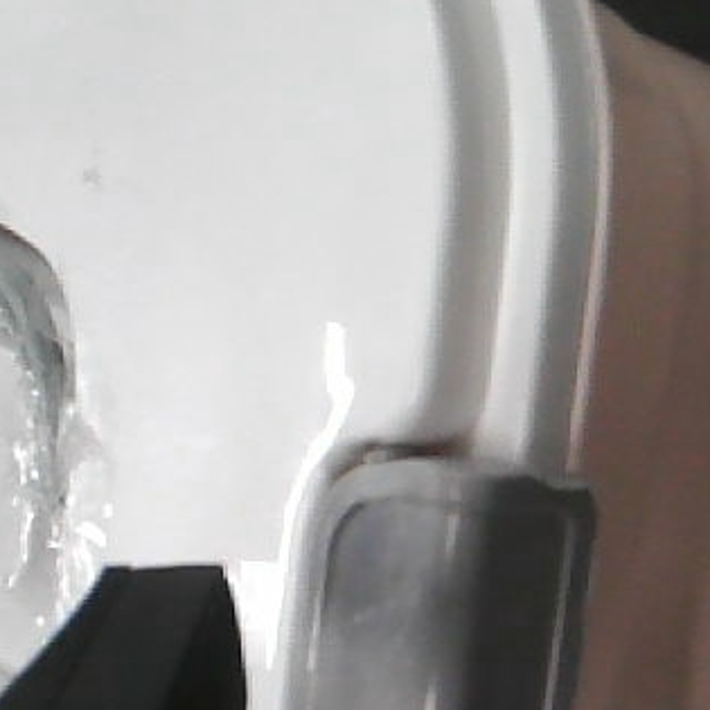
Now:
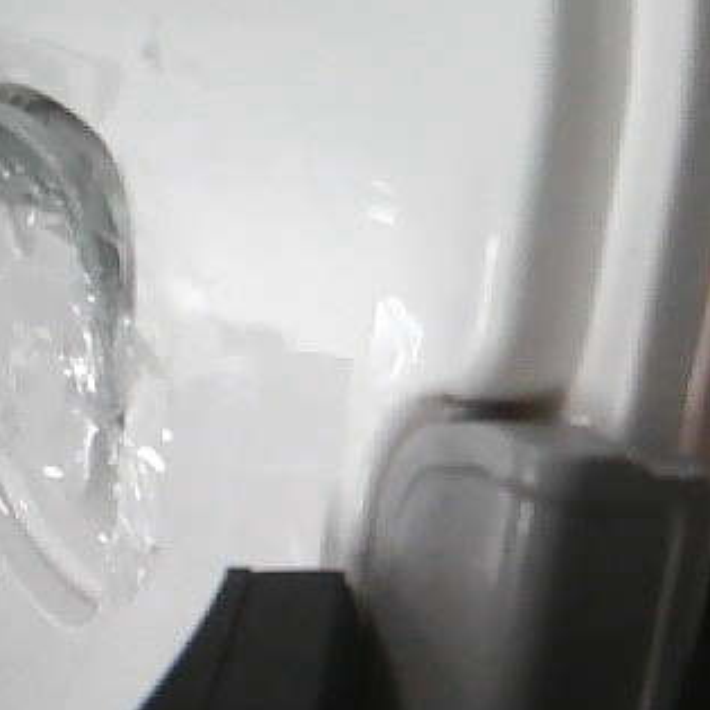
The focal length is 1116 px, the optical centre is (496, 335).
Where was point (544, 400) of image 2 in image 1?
[458, 438]
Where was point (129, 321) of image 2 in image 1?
[73, 410]
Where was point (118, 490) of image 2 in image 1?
[57, 570]
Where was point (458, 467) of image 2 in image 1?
[390, 496]
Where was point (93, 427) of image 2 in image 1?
[31, 513]
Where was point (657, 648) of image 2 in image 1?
[556, 631]
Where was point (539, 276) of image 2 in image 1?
[451, 343]
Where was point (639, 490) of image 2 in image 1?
[536, 504]
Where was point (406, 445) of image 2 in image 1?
[348, 486]
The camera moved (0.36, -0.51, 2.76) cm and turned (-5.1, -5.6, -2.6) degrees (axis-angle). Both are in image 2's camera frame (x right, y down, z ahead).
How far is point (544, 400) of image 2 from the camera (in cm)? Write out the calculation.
In image 1: (458, 438)
Lens distortion: small
Corrected for the turn = (458, 438) rotated by (5.1, 5.6, 2.6) degrees = (565, 339)
Parallax in y = 339 - 400 = -61 px
Pixels from centre = 339 - 335 = 4 px
Depth = (focal length * move down - pixels from centre * move ahead) / parallax = (1116 * (-0.51) - 4 * 2.76) / (-61) = (-569.16 - 11.04) / (-61) = -580.2 / (-61) = 9.5 cm
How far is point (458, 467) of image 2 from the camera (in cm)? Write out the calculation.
In image 1: (390, 496)
Lens distortion: small
Corrected for the turn = (390, 496) rotated by (5.1, 5.6, 2.6) degrees = (495, 393)
Parallax in y = 393 - 467 = -74 px
Pixels from centre = 393 - 335 = 58 px
Depth = (focal length * move down - pixels from centre * move ahead) / parallax = (1116 * (-0.51) - 58 * 2.76) / (-74) = (-569.16 - 160.08) / (-74) = -729.24 / (-74) = 9.9 cm
